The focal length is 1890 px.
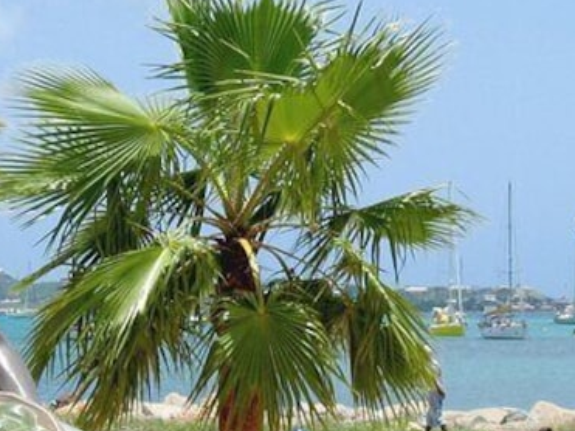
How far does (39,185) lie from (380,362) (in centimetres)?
246

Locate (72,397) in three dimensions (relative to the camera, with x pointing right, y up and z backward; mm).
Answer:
(-1341, -1133, -11759)

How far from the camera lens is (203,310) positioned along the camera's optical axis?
11.8 m

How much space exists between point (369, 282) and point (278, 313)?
2.66 feet

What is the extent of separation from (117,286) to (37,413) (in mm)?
3328

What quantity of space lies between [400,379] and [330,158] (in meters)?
1.47

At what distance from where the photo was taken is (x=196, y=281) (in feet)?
38.5

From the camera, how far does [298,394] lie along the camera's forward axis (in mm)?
11274

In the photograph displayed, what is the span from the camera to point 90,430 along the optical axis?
11552 millimetres

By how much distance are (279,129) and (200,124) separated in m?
0.70

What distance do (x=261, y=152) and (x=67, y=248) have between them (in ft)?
5.01

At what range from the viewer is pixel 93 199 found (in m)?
12.1

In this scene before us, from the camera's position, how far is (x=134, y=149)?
12.0 metres

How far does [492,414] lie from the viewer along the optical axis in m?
34.5

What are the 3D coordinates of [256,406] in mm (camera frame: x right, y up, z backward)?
(-189, -1159, -11490)

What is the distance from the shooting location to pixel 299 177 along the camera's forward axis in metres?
12.0

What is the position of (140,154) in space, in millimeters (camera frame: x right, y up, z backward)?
(-940, 390, -12018)

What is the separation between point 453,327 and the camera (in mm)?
77633
